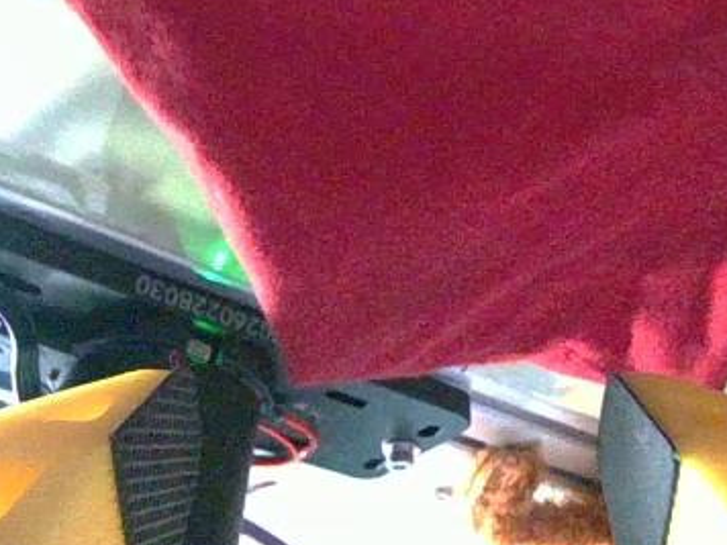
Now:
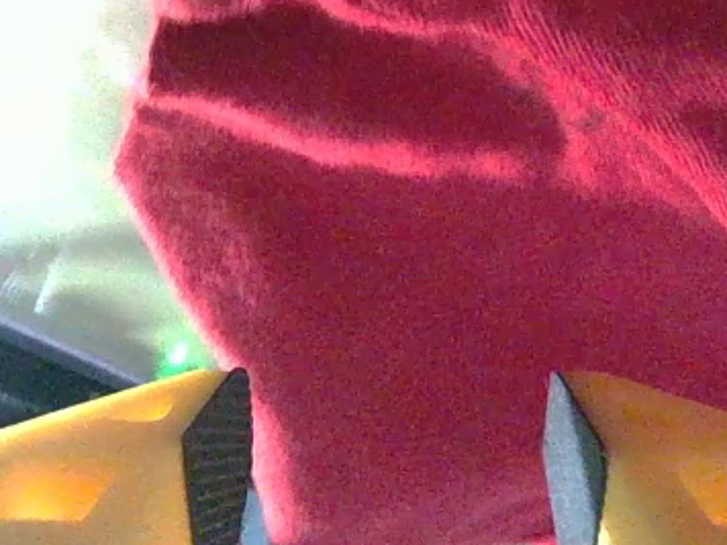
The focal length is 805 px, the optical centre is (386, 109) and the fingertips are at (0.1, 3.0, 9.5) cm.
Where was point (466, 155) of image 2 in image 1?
out of view
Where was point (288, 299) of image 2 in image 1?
[208, 66]
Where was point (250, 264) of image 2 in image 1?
[171, 45]
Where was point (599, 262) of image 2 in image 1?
out of view
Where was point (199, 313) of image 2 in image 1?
[149, 99]
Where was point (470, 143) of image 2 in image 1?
out of view
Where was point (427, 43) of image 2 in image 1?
out of view
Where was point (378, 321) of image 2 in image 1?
[287, 68]
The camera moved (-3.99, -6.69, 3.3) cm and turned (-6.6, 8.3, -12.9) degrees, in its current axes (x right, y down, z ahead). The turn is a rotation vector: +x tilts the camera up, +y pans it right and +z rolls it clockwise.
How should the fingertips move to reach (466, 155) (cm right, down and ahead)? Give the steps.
Same point in image 1: out of view, so can't triangulate
Depth ≈ 10.3 cm
Right of the camera = (x − centre x) × depth ÷ focal length = (466 − 386) × 10.3 ÷ 805 = 1.0 cm
Down from the camera = (y − centre y) × depth ÷ focal length = (155 − 109) × 10.3 ÷ 805 = 0.6 cm
Offset = (right, down, depth) − fingertips = (1.0, 0.6, 10.3) − (0.1, 3.0, 9.5) = (0.9, -2.4, 0.8) cm
Between the fingers? no
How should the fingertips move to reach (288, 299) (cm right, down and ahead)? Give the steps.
Same point in image 1: (208, 66)
Lens distortion: small
With the camera's turn undone = (208, 66) rotated by (6.6, -8.3, 12.9) degrees = (104, -86)
Parallax in y = -86 − 299 = -385 px
Pixels from centre = -86 − 109 = -195 px
Depth = (focal length × move down − pixels from centre × move ahead) ÷ parallax = (805 × (-6.69) − (-195) × 3.3) ÷ (-385) = (-5385.45 − (-643.5)) ÷ (-385) = -4741.95 ÷ (-385) = 12.3 cm
Right of the camera = (x − centre x) × depth ÷ focal length = (288 − 386) × 12.3 ÷ 805 = -1.5 cm
Down from the camera = (y − centre y) × depth ÷ focal length = (299 − 109) × 12.3 ÷ 805 = 2.9 cm
Offset = (right, down, depth) − fingertips = (-1.5, 2.9, 12.3) − (0.1, 3.0, 9.5) = (-1.6, -0.1, 2.8) cm
Between the fingers? no
